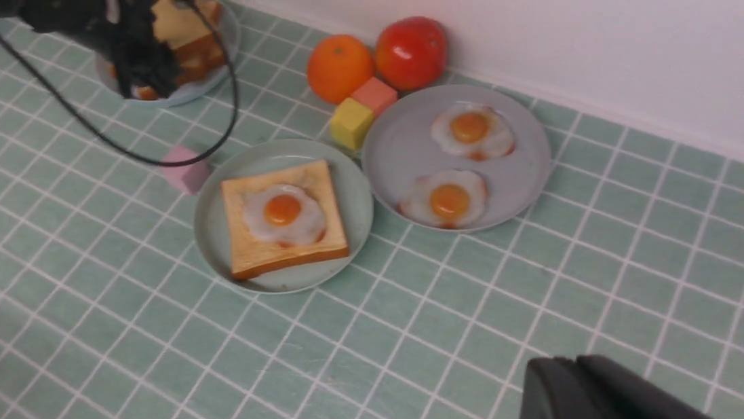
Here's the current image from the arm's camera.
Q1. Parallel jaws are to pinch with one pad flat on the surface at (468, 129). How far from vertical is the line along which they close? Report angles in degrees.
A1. 2

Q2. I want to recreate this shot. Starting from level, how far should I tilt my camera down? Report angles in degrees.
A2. 56

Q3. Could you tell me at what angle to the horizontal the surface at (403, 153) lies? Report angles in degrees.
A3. 1

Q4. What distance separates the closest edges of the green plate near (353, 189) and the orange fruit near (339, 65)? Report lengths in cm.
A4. 5

